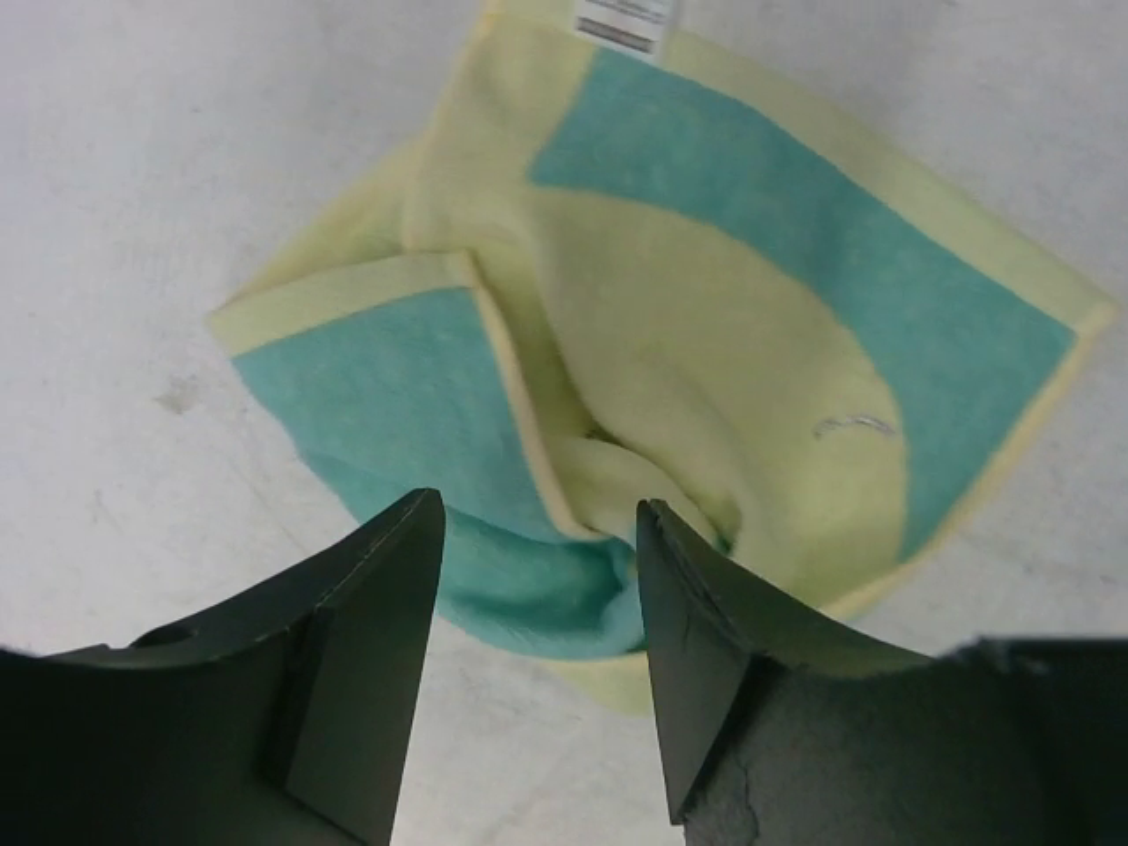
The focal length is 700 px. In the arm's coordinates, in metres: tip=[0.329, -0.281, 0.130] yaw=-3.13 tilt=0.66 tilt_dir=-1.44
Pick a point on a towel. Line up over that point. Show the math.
Towel: pixel (741, 337)
Where the gripper would land: (577, 417)
Offset right in the image ~ 0.057 m
Offset up in the image ~ 0.027 m
Image right, in the arm's axes = (cos(yaw), sin(yaw)) = (cos(-3.13), sin(-3.13)) = (-1.000, -0.012)
Image up, in the arm's axes = (-sin(yaw), cos(yaw)) = (0.012, -1.000)
Move = offset right * image right + offset up * image up = 0.057 * (-1.000, -0.012) + 0.027 * (0.012, -1.000) = (-0.057, -0.028) m
Goal = tip + move = (0.329, -0.281) + (-0.057, -0.028) = (0.272, -0.309) m
Distance to move = sqrt((-0.057)**2 + (-0.028)**2) = 0.064 m
Already lined up (within 0.02 m)? 0.064 >= 0.02, so no
